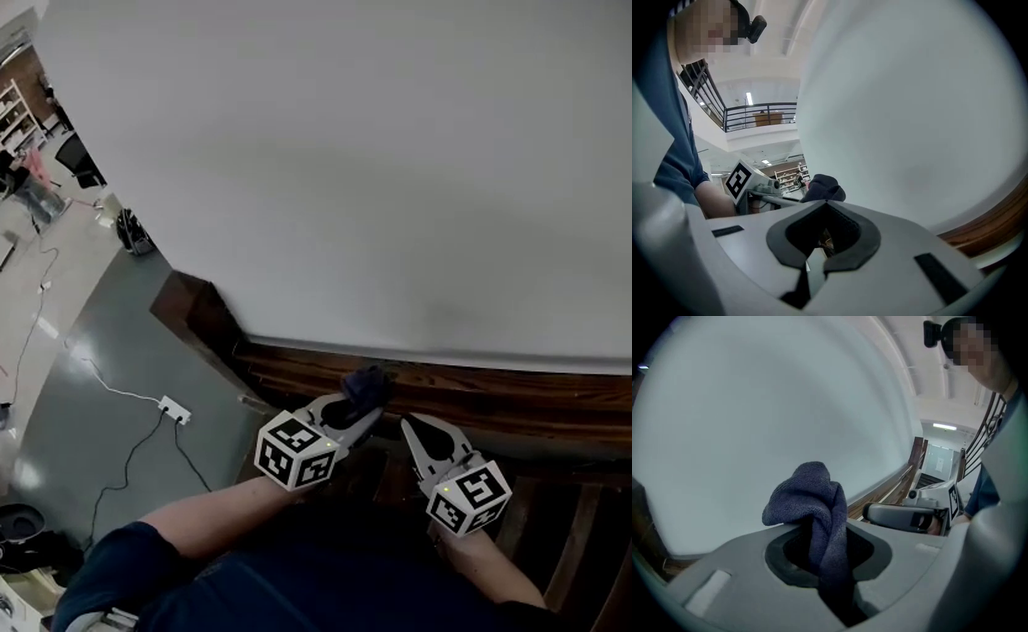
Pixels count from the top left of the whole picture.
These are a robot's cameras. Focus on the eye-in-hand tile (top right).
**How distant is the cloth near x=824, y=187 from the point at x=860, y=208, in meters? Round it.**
roughly 0.08 metres

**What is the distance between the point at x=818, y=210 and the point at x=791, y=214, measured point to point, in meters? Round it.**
roughly 0.03 metres

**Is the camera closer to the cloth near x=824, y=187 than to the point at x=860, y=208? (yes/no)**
no

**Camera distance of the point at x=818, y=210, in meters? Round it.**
roughly 0.08 metres

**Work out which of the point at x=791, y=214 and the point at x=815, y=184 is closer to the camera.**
the point at x=791, y=214

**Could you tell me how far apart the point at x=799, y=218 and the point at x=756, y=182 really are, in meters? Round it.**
roughly 0.13 metres

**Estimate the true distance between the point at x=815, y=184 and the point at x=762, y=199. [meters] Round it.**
roughly 0.09 metres

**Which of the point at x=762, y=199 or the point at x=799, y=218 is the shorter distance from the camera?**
the point at x=799, y=218

